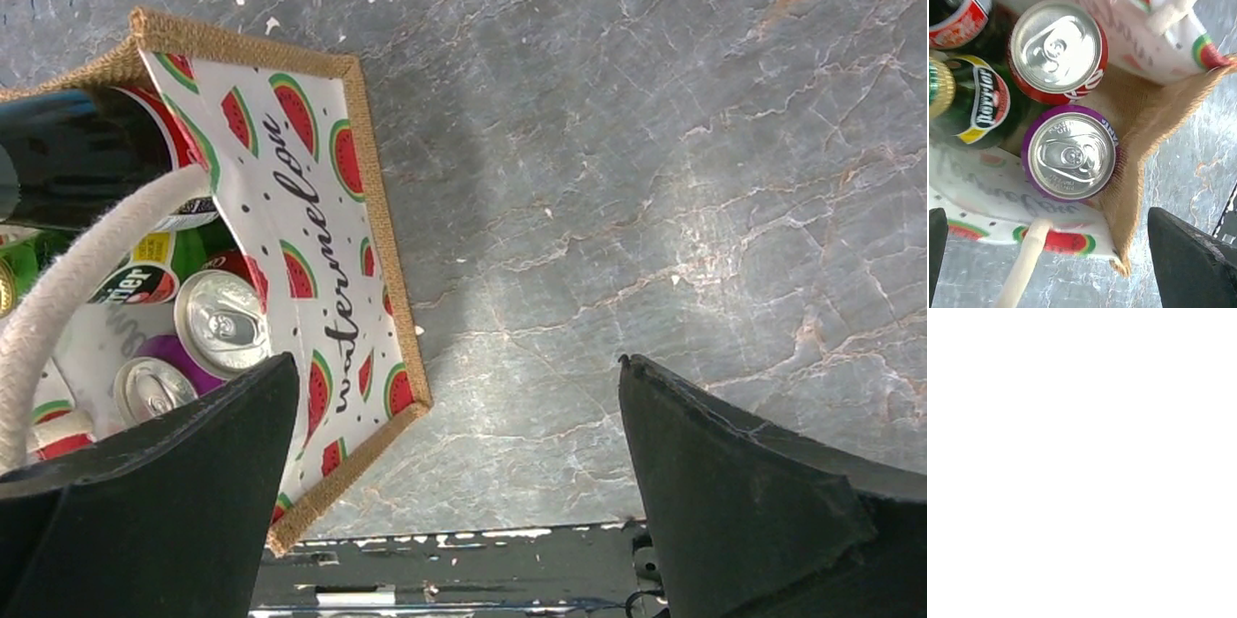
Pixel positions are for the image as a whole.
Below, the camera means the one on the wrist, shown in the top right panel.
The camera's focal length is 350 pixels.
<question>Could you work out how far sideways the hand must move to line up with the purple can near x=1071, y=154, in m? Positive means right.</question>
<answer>0.015</answer>
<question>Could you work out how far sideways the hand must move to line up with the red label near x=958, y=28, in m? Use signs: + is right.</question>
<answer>-0.047</answer>
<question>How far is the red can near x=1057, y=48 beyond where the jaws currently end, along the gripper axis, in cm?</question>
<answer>10.3</answer>
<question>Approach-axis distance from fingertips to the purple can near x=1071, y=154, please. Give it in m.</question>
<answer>0.061</answer>
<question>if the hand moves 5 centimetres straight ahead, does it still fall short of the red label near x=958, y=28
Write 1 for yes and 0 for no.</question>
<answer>1</answer>
